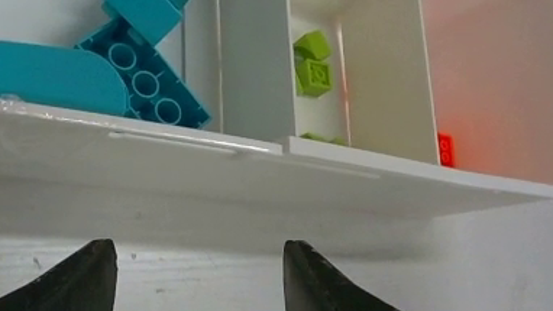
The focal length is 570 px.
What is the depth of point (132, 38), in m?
0.25
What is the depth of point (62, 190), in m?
0.25
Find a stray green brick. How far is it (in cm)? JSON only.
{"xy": [314, 74], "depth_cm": 31.9}
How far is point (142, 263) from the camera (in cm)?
26.2
